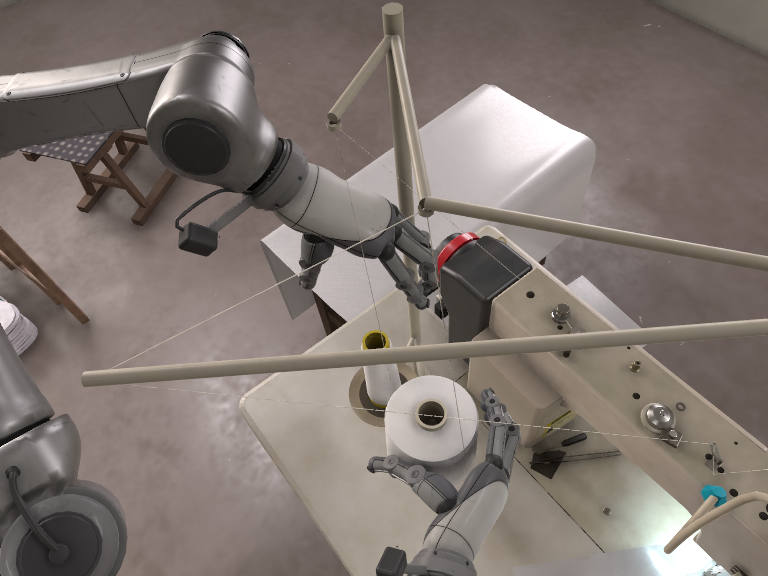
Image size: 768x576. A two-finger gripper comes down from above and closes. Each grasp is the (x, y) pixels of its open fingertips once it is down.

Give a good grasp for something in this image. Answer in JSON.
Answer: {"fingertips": [[544, 311], [577, 320]]}

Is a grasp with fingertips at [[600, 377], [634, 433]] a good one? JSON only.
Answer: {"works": false, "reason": "misses"}

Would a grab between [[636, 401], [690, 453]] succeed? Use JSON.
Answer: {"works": true}

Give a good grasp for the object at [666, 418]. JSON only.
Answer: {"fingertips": [[649, 437], [677, 409]]}

